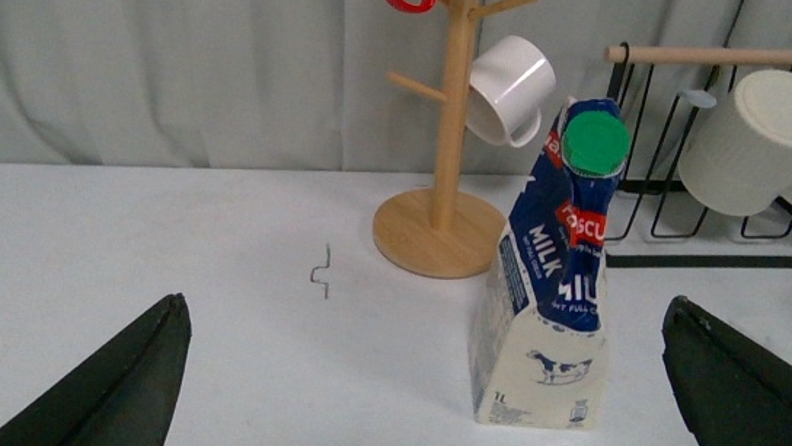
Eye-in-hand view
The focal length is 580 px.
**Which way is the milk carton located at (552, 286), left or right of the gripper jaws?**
Should be right.

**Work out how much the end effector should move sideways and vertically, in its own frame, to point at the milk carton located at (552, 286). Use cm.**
Shift 9.0 cm right and 13.1 cm down.

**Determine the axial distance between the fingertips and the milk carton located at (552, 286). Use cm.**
The milk carton located at (552, 286): 15.7 cm.

